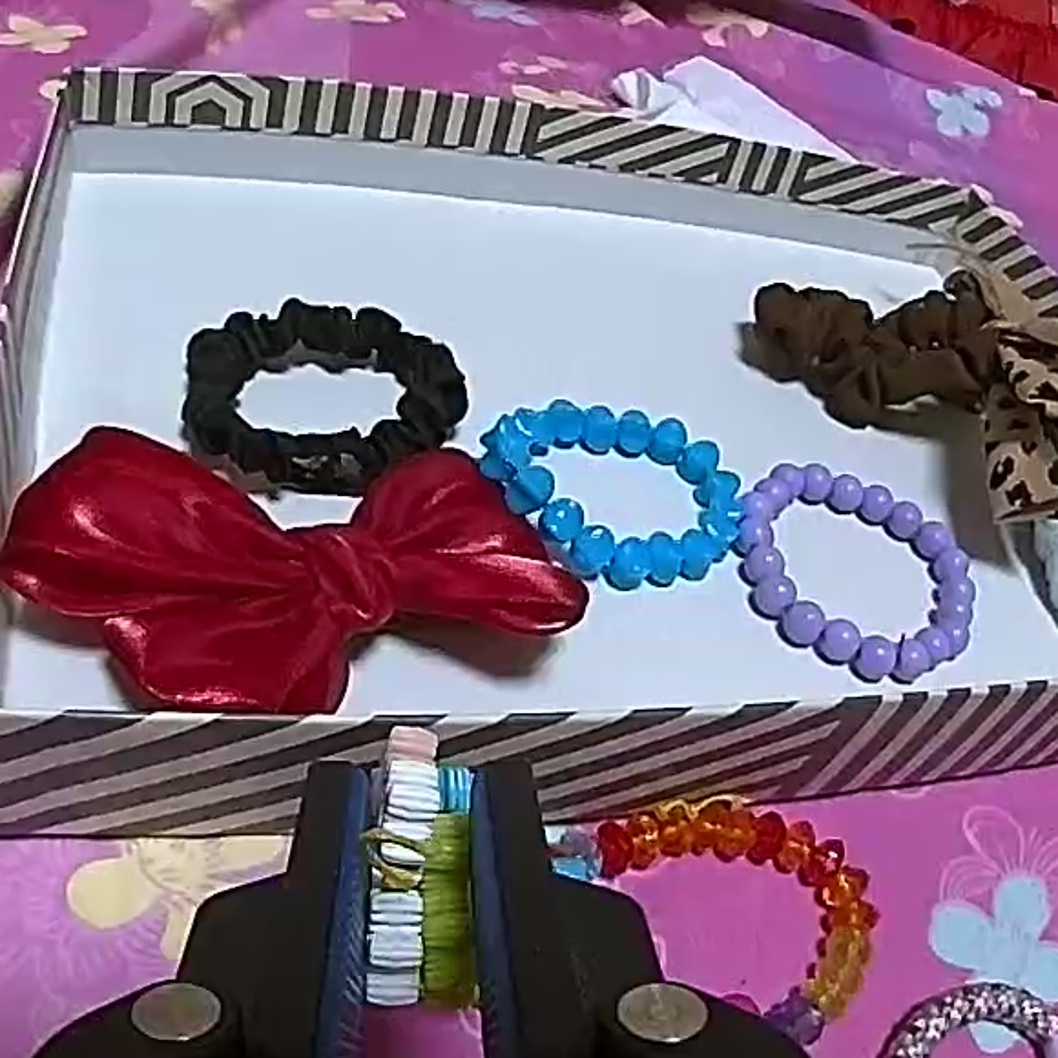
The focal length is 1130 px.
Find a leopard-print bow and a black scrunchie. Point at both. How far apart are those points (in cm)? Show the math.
Leopard-print bow: at (976, 349), depth ≈ 30.5 cm
Black scrunchie: at (309, 332), depth ≈ 27.5 cm
Difference in the image plane ≈ 19.3 cm
Depth difference = 30.5 − 27.5 = 3.0 cm
Straight-line distance = √(difference in the image plane² + depth difference²) = √(19.3² + 3.0²) = 19.5 cm
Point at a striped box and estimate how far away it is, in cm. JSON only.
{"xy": [44, 768], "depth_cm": 16.4}
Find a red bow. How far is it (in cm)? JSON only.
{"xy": [217, 604], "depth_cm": 19.6}
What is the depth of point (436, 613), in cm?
21.3
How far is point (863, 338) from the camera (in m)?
0.31
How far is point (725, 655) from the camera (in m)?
0.24
